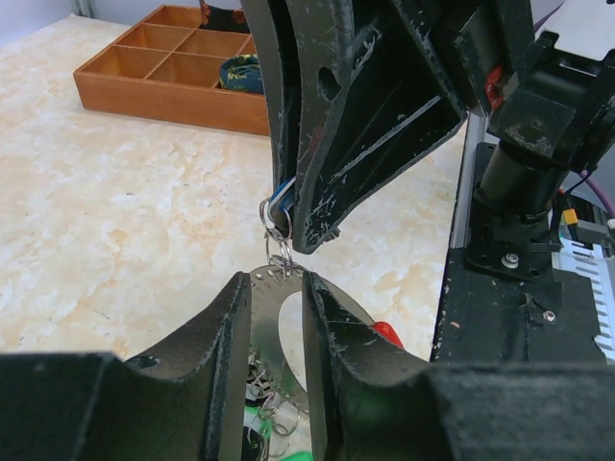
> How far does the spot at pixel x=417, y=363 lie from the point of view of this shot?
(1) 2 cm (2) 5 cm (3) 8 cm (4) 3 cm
3
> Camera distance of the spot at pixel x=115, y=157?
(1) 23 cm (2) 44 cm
2
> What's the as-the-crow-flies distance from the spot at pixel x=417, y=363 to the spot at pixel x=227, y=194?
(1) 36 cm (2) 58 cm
1
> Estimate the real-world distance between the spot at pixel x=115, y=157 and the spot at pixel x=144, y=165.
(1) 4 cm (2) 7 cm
1
